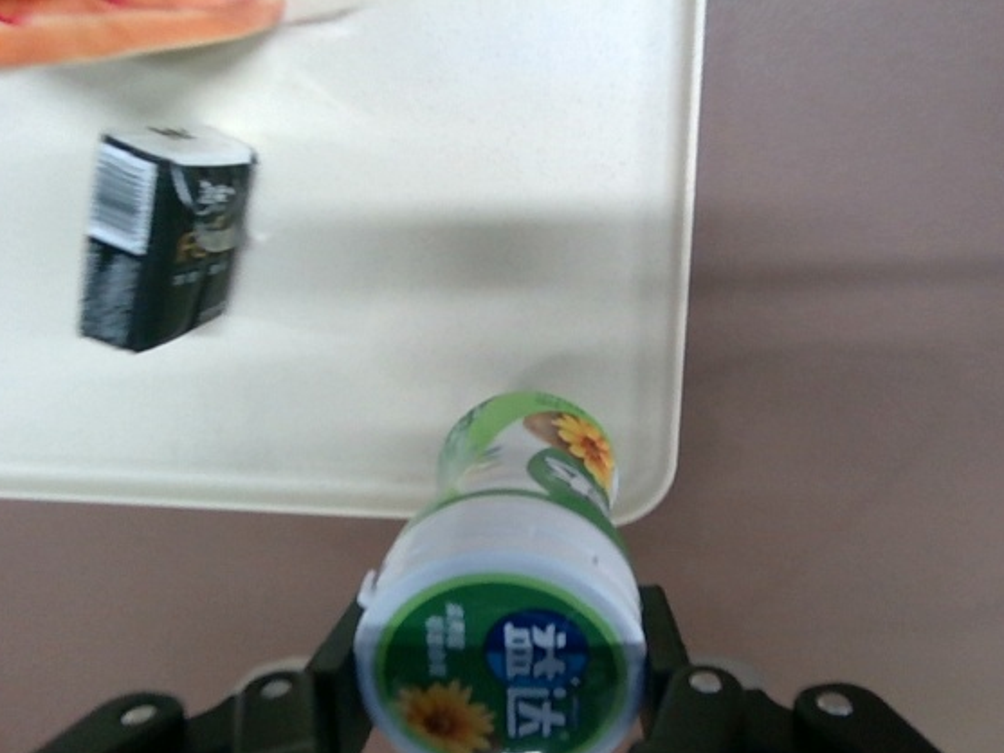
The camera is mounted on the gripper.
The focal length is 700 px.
What is the maximum extent of the small black packet?
78 millimeters
check: width of the small black packet < 30 millimeters?
no
Estimate how far from the lens the tray is.
260 millimeters
